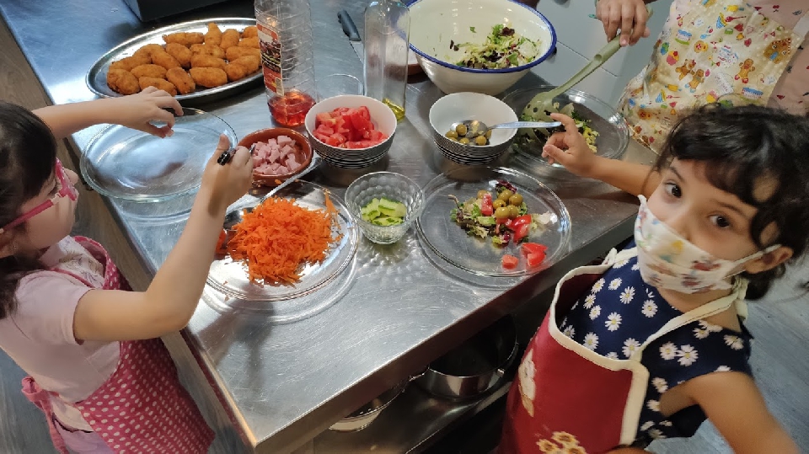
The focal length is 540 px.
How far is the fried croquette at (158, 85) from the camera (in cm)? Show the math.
Endpoints: (138, 81), (176, 89)
Actual span ≈ 9.9 cm
Span in the image = √((176 − 138)² + (89 − 81)²) = 39 px
Depth = focal length × actual span / span in the image = 540 × 9.9 / 39 = 137.1 cm
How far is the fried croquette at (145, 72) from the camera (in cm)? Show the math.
Endpoints: (129, 71), (166, 72)
Actual span ≈ 9.6 cm
Span in the image = √((166 − 129)² + (72 − 71)²) = 37 px
Depth = focal length × actual span / span in the image = 540 × 9.6 / 37 = 140.1 cm
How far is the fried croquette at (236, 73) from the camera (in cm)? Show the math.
Endpoints: (226, 74), (246, 66)
Actual span ≈ 5.7 cm
Span in the image = √((246 − 226)² + (74 − 66)²) = 22 px
Depth = focal length × actual span / span in the image = 540 × 5.7 / 22 = 139.9 cm
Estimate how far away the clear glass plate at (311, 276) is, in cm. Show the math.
Endpoints: (216, 258), (353, 257)
Actual span ≈ 25.9 cm
Span in the image = √((353 − 216)² + (258 − 257)²) = 137 px
Depth = focal length × actual span / span in the image = 540 × 25.9 / 137 = 102.1 cm
